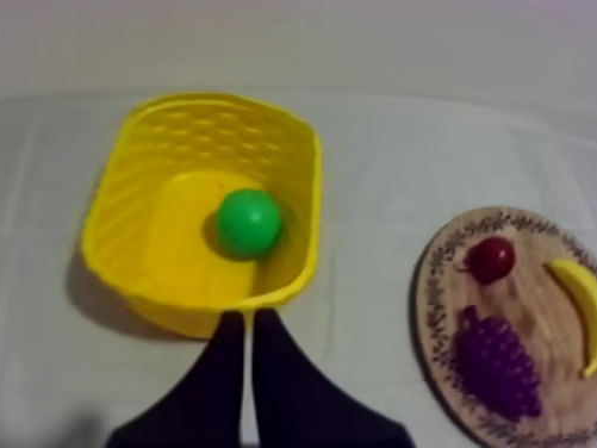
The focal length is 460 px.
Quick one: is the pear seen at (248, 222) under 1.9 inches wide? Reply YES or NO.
NO

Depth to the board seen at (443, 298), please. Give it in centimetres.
46.6

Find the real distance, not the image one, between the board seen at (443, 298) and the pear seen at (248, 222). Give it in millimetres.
230

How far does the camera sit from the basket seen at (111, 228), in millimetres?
406

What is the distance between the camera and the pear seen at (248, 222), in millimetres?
451

